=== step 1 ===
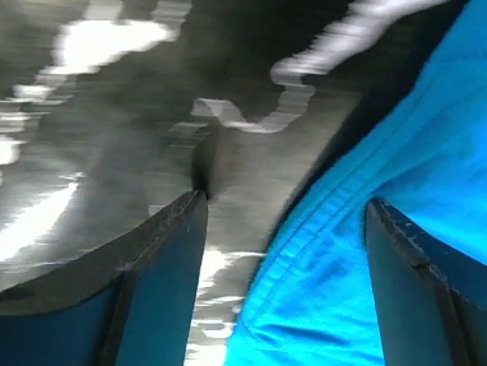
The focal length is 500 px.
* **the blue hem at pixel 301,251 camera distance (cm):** 16.0
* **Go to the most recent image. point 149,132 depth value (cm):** 14.4
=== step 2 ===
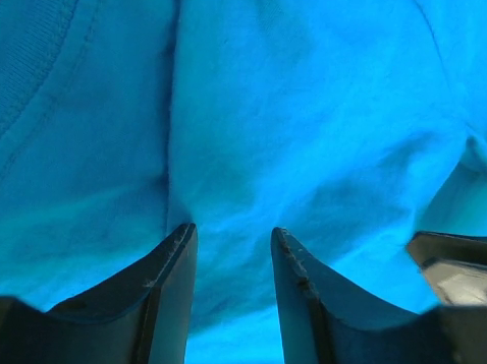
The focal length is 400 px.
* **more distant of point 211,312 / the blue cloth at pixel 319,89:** point 211,312
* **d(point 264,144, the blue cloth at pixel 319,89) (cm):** 2.9
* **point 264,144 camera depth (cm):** 14.6
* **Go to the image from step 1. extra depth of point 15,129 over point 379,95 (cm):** 2.3
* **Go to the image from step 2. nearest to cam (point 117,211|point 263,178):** point 117,211
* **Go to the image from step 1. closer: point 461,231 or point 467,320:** point 467,320
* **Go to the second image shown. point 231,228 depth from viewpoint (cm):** 16.1
